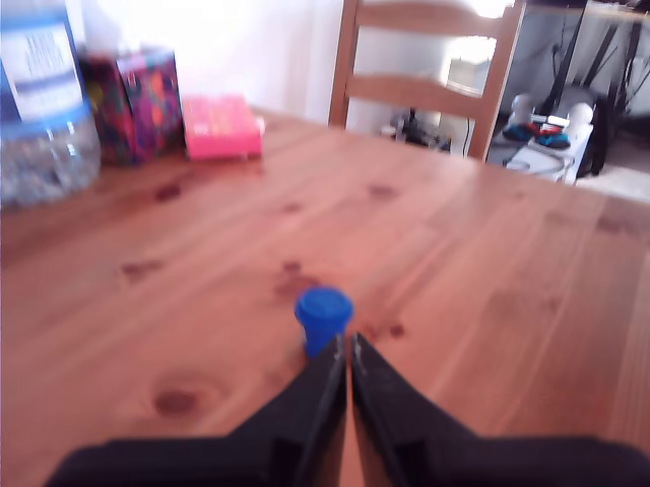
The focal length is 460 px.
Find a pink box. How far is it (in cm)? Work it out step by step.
Pixel: (221, 127)
Endpoints: (185, 128), (259, 125)
Size in pixels = √((259 - 185)² + (128 - 125)²) = 74 px
True size ≈ 9.0 cm
Depth = focal length × true size / size in pixels = 460 × 9.0 / 74 = 55.9 cm
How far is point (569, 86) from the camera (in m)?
2.535
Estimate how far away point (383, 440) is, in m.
0.076
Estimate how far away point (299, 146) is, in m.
0.618
